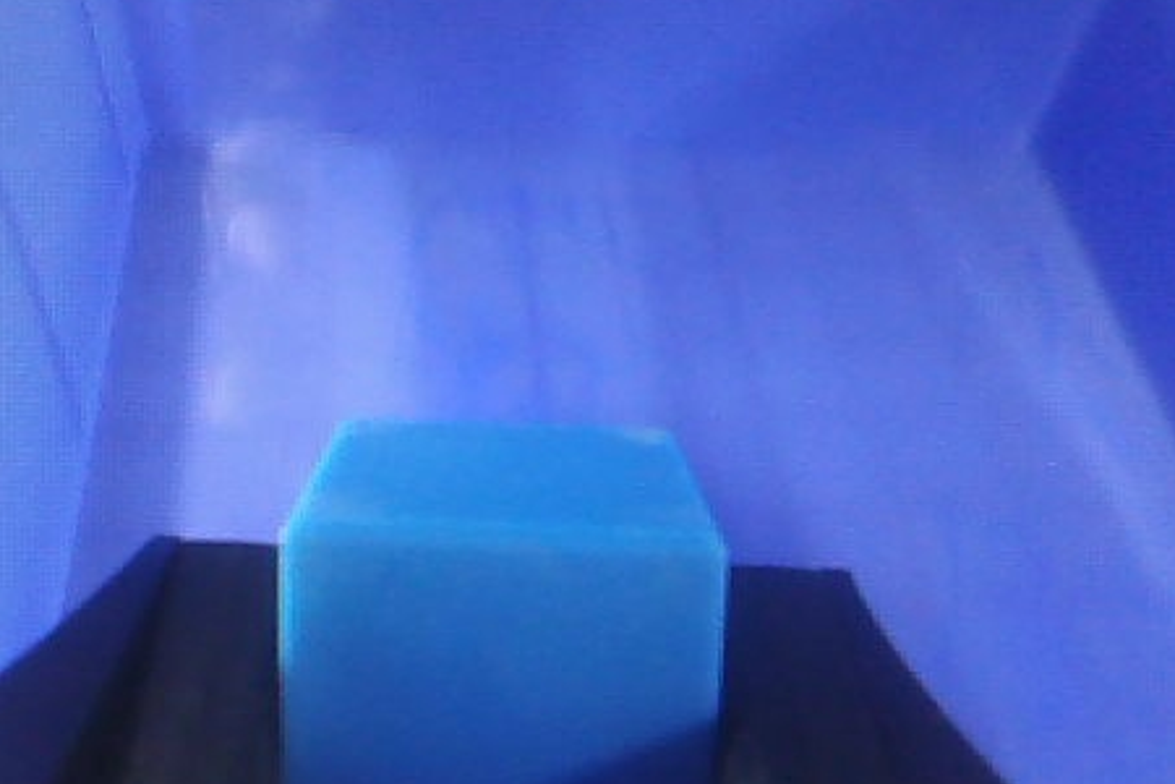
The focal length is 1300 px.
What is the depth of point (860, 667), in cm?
9.7
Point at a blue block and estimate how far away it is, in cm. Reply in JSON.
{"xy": [502, 631], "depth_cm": 9.9}
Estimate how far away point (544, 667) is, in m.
0.099
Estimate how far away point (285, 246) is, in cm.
40.5
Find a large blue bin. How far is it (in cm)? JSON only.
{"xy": [129, 139], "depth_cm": 40.8}
